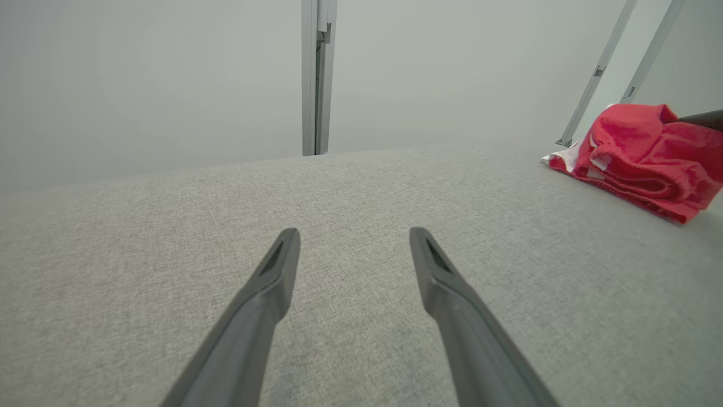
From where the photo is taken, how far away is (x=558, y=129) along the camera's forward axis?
1030 millimetres

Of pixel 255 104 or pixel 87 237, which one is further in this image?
pixel 255 104

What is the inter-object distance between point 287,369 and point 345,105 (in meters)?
0.604

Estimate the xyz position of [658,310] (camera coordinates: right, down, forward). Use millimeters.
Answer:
(190, 59, 167)

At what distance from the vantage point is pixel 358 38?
1.841 feet

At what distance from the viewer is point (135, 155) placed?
18.98 inches

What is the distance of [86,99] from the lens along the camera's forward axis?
0.409 meters

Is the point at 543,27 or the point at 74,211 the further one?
the point at 543,27

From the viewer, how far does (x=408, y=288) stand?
0.521 ft

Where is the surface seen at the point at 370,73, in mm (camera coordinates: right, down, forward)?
(22, -321, 613)

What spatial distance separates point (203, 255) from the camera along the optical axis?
0.165 m

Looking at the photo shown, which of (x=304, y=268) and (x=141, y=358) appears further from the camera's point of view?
(x=304, y=268)

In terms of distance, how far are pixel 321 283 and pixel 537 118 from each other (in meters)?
1.086

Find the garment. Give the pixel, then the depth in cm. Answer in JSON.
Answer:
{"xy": [637, 158], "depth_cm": 31.6}

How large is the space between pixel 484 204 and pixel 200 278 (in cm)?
22.9

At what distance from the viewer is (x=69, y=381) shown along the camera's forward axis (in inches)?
4.01

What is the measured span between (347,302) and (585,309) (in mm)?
142

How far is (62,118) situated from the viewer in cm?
40.7
